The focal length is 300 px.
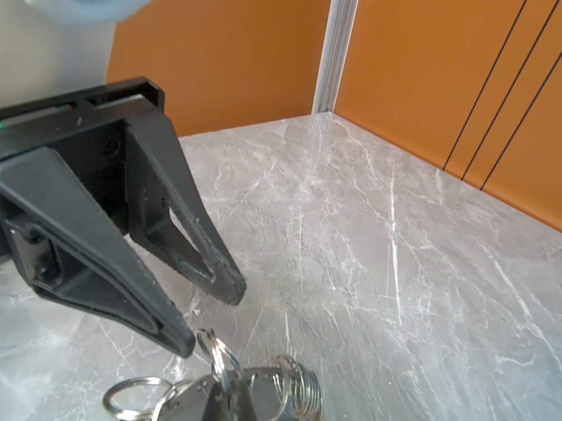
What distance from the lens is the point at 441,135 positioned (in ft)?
2.121

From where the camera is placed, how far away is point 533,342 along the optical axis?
338mm

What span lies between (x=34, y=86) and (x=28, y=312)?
263 millimetres

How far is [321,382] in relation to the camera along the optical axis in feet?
0.870

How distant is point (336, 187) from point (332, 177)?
2.9 centimetres

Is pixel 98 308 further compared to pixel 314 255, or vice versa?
pixel 314 255

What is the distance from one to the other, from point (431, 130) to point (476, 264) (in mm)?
322

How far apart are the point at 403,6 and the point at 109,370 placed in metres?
0.747

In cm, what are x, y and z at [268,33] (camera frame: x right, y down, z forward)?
(-3.2, -35.7, 67.5)

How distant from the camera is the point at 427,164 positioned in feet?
2.058

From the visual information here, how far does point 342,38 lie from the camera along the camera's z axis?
765 millimetres

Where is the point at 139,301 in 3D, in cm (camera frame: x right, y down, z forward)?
(-4.7, 2.8, 9.3)

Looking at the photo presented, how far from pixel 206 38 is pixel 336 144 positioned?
0.328 m

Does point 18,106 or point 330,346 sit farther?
point 330,346

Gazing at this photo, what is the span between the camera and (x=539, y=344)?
0.336m

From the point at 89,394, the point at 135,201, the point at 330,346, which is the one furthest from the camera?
the point at 330,346

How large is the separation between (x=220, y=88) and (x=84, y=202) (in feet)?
2.075

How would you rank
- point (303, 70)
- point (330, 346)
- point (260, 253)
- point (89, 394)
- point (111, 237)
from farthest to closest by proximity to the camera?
point (303, 70)
point (260, 253)
point (330, 346)
point (89, 394)
point (111, 237)

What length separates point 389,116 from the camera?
0.725 metres

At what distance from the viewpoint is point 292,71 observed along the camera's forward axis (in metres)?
0.761

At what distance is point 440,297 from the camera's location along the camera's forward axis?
36.4 cm

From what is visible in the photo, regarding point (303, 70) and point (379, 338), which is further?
point (303, 70)

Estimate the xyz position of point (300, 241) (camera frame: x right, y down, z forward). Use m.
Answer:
(0.021, 0.038, 0.405)
